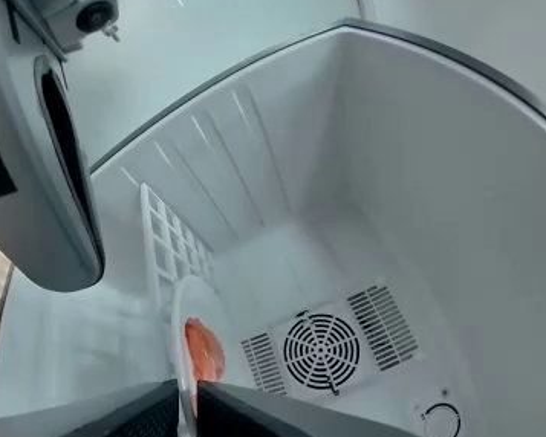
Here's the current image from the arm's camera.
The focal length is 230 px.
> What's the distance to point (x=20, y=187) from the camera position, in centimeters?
I'd say 3.9 cm.
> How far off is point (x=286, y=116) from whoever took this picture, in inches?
I'd say 8.9 in.
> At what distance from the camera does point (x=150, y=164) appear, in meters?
0.195 m.
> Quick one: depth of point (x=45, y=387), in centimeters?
Maybe 10.7 cm.
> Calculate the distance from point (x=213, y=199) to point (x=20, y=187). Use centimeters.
Looks like 21.7 cm.
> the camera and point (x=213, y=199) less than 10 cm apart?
No.
